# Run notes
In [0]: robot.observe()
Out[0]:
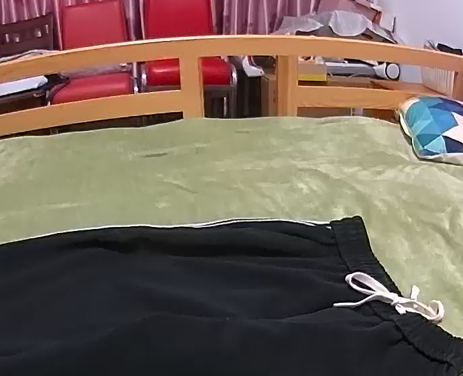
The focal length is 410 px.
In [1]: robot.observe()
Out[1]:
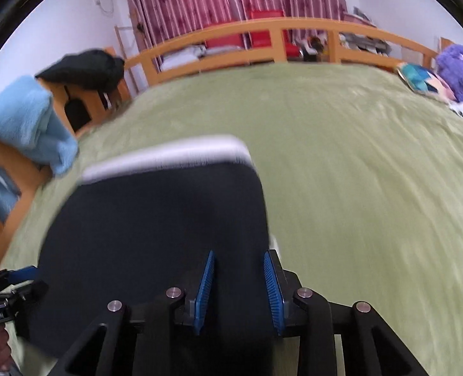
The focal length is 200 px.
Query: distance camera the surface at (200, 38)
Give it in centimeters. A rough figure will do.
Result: 73 cm.
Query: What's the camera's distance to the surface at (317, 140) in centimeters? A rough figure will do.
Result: 29 cm.
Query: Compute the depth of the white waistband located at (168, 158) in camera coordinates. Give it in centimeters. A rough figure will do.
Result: 21 cm.
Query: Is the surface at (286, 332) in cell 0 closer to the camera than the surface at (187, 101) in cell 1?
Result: Yes.
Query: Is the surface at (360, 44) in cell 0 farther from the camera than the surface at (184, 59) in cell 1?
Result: No.
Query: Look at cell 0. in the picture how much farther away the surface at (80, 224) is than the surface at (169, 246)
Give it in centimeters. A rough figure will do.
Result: 10 cm.
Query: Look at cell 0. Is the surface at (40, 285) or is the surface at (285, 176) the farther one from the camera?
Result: The surface at (285, 176).
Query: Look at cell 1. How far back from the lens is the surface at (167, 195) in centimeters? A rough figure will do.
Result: 18 cm.
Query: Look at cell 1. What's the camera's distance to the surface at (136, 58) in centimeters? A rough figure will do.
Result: 79 cm.
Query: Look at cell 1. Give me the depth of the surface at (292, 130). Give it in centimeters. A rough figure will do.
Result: 33 cm.
